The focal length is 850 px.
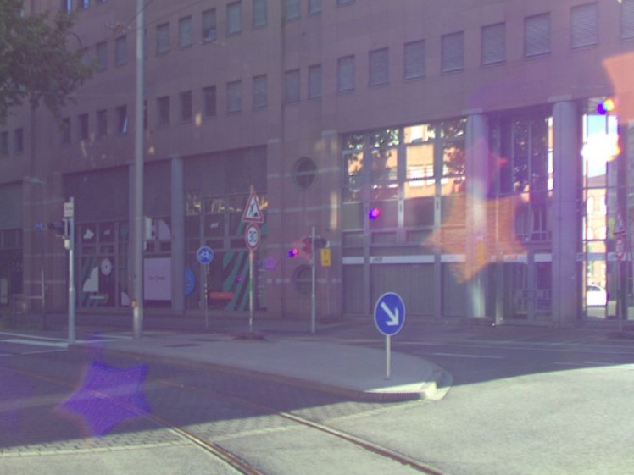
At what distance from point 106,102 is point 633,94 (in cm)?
2265

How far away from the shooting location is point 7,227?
4444cm

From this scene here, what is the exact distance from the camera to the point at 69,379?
38.0 ft

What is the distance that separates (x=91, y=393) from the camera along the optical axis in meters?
10.3

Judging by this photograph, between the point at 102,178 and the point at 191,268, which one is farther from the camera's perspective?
the point at 102,178

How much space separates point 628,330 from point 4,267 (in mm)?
35983

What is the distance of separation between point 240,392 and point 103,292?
30.8m

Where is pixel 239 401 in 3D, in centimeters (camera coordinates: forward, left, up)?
(996, 93, -190)

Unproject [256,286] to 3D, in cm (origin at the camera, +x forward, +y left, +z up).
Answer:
(3430, 251, -195)

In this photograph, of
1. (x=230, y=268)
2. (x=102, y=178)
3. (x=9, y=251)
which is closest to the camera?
(x=230, y=268)

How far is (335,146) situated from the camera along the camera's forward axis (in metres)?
31.8

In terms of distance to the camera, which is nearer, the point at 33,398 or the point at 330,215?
the point at 33,398

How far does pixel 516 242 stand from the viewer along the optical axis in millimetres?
29161

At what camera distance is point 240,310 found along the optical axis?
34.1m

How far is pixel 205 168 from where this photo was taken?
35884 mm

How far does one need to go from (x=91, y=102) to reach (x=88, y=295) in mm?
9076

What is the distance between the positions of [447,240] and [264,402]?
2050cm

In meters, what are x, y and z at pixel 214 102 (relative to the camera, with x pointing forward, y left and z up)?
(35.20, 4.30, 5.43)

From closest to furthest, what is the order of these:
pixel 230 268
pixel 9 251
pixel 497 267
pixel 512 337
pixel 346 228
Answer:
pixel 512 337 < pixel 497 267 < pixel 346 228 < pixel 230 268 < pixel 9 251

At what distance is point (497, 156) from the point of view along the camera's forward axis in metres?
29.5

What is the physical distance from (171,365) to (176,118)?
24101 millimetres

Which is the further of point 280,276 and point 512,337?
point 280,276

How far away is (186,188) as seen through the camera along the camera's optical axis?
36.7 metres
